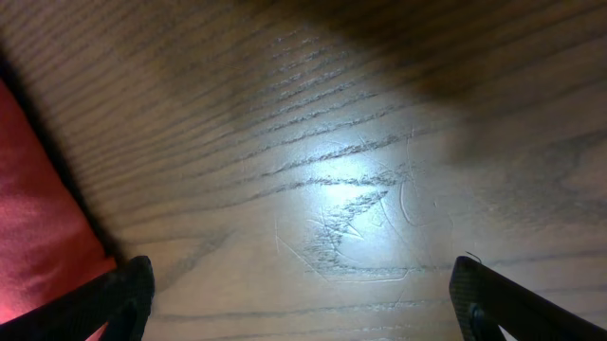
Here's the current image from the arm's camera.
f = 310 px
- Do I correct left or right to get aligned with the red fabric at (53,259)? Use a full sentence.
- Relative to the end effector, the red fabric falls on the left.
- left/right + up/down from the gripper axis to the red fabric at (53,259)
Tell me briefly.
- It's 12.7 cm to the left and 3.6 cm down.
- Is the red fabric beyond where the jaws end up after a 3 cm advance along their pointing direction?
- Yes.
